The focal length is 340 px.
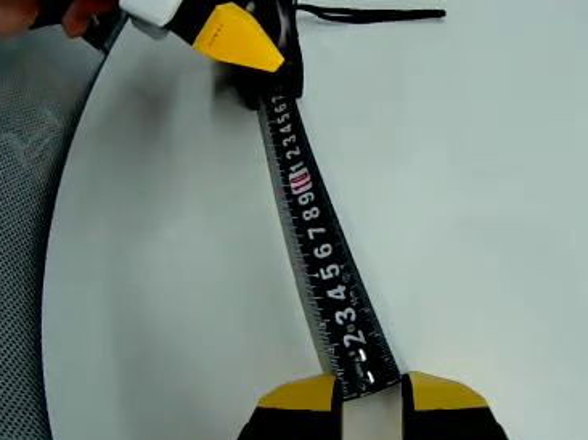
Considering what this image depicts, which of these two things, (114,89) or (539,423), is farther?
(114,89)

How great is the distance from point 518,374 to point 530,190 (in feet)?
0.317

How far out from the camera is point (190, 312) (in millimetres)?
153

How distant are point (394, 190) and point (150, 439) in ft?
0.565

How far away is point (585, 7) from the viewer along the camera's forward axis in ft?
0.803

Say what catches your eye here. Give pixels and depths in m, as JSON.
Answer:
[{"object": "blade", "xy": [323, 254], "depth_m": 0.142}]

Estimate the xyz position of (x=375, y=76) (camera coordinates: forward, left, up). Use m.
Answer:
(0.209, -0.051, 0.097)

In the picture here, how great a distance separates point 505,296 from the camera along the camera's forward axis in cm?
12.4

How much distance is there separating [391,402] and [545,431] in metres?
0.069

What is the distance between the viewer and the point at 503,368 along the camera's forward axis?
0.109m

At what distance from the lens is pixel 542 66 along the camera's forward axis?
192 mm

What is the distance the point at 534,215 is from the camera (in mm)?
138

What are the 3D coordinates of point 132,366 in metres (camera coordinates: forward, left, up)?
(0.145, 0.084, -0.071)

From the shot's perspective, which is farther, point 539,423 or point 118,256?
point 118,256

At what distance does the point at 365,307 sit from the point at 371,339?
0.51 inches

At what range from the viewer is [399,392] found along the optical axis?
0.116 m

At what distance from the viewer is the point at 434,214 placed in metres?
0.151

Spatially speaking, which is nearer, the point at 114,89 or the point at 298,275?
the point at 298,275
